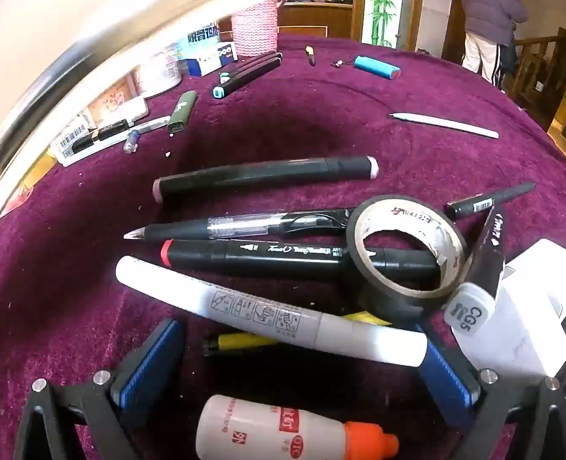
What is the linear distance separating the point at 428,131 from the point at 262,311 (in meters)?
0.235

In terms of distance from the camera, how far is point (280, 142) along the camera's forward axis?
200 millimetres

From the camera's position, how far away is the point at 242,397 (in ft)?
0.301

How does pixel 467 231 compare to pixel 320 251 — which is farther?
pixel 467 231

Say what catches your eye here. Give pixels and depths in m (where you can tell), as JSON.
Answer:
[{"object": "purple velvet tablecloth", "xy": [62, 318]}, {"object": "white paint marker", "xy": [271, 312], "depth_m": 0.091}, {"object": "yellow lighter", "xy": [241, 342], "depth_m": 0.101}]

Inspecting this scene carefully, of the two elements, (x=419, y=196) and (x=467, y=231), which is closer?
(x=467, y=231)

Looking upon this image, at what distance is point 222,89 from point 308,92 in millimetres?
97

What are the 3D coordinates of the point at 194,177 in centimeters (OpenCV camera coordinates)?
(-5.8, -3.4, 16.1)

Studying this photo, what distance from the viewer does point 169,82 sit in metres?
0.304

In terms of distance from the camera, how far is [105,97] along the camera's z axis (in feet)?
0.752

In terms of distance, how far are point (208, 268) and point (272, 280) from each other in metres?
0.032

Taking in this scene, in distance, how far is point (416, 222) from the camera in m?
0.119

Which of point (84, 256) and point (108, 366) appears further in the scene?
point (84, 256)

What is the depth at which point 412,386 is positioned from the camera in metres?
0.089

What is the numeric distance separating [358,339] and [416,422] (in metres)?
0.052

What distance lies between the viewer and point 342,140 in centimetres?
20.2

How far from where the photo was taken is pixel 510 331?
6.7cm

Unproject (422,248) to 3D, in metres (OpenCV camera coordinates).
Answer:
(0.077, 0.010, 0.130)
